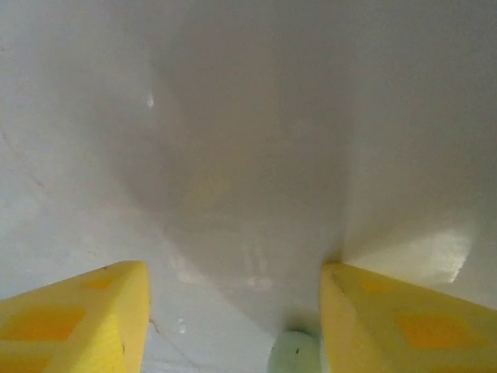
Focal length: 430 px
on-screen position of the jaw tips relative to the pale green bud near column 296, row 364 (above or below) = above
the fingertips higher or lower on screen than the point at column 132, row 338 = higher
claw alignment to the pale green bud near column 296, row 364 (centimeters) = right 1.4; down 2.0
